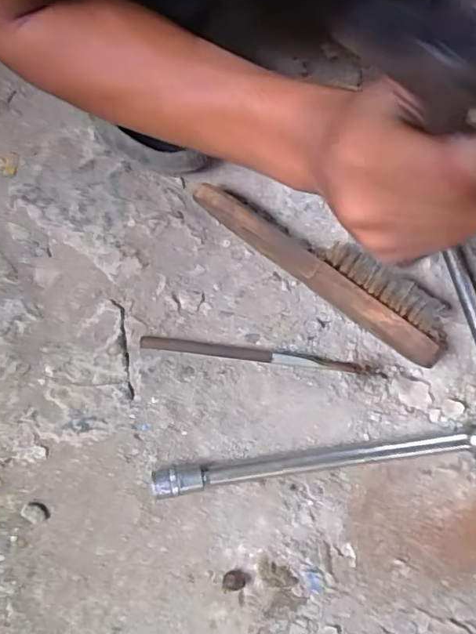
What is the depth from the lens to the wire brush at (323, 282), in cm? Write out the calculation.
Edge pixels: (198, 184), (445, 351)
Physical size across the line of sight ≈ 25.2 cm
Apparent size = √((445 - 198)² + (351 - 184)²) = 298 px
Focal length ≈ 550 px
Depth = focal length × physical size / apparent size = 550 × 25.2 / 298 = 46.5 cm
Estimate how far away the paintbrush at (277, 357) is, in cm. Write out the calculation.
Edge pixels: (139, 340), (377, 369)
Physical size across the line of sight ≈ 19.7 cm
Apparent size = √((377 - 139)² + (369 - 340)²) = 240 px
Depth = focal length × physical size / apparent size = 550 × 19.7 / 240 = 45.1 cm
